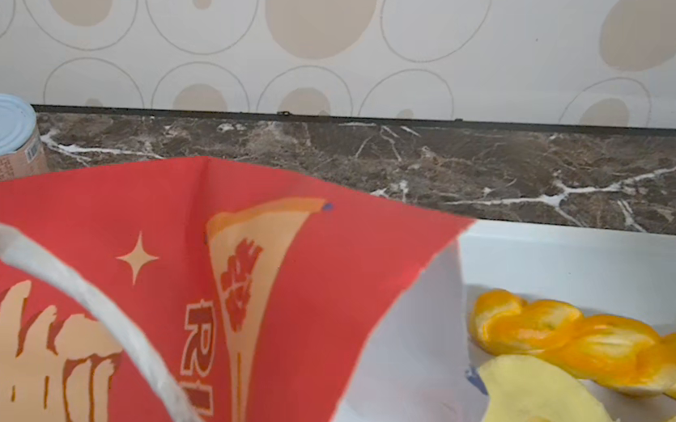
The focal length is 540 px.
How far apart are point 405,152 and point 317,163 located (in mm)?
90

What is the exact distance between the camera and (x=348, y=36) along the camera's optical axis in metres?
0.548

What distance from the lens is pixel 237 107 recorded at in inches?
22.61

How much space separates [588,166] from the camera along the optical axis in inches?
23.05

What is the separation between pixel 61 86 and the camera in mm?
519

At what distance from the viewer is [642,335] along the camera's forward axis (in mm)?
409

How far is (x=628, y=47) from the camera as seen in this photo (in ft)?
2.024

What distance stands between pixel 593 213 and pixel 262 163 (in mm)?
301

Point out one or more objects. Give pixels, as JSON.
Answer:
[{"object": "paper bag", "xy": [9, 401]}]

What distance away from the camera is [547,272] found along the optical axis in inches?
18.68

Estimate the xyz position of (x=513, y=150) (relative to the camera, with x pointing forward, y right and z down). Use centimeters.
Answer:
(58.0, 16.6, -5.5)

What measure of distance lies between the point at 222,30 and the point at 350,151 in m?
0.166

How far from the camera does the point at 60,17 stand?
47.4 cm

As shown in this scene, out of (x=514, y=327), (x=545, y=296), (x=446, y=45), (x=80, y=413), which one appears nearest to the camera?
(x=80, y=413)

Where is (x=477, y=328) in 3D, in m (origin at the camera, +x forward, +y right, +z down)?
(0.401, 0.092, 0.077)

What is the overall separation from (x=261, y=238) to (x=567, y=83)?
608 mm

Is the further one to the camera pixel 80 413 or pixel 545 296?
pixel 545 296
